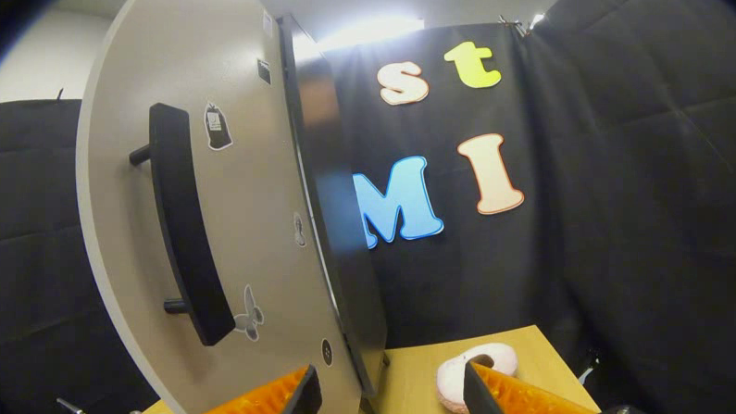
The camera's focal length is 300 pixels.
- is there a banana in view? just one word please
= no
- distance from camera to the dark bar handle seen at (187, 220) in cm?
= 13.7
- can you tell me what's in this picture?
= a pale cabinet or fridge door with stickers and a black handle stands by a wooden surface holding a pink ring-shaped object, with colorful letters on a dark cloth behind and orange gripper fingers in front.
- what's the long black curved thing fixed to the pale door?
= a door handle
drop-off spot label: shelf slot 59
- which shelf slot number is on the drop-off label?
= the drop-off label says shelf slot 59.
